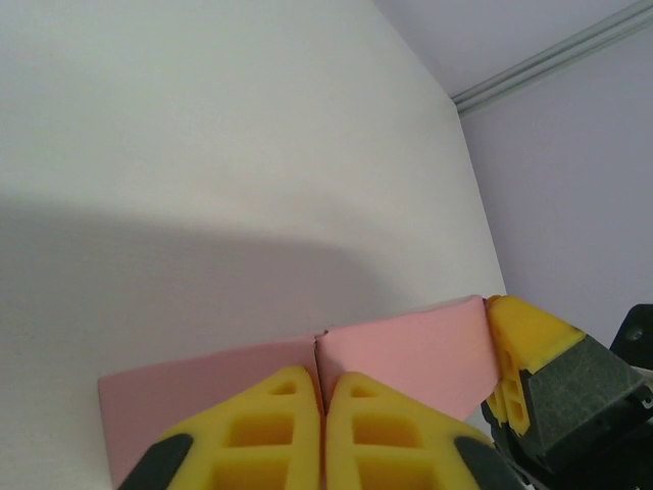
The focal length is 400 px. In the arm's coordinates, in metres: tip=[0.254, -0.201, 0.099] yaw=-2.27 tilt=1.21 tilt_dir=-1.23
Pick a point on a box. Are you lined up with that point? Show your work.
Box: at (407, 353)
Where the gripper would land if lowered straight down: (202, 405)
Gap right in the image ≈ 0.035 m
Gap up in the image ≈ 0.015 m
Image right, in the arm's axes = (cos(yaw), sin(yaw)) = (cos(-2.27), sin(-2.27)) = (-0.644, -0.765)
Image up, in the arm's axes = (-sin(yaw), cos(yaw)) = (0.765, -0.644)
Move = gap right * image right + gap up * image up = 0.035 * (-0.644, -0.765) + 0.015 * (0.765, -0.644) = (-0.011, -0.036) m
Target = tip + move = (0.254, -0.201) + (-0.011, -0.036) = (0.243, -0.237) m
Length of the move = sqrt((-0.011)^2 + (-0.036)^2) = 0.038 m
Lined up (within 0.02 m)? 0.038 >= 0.02, so no
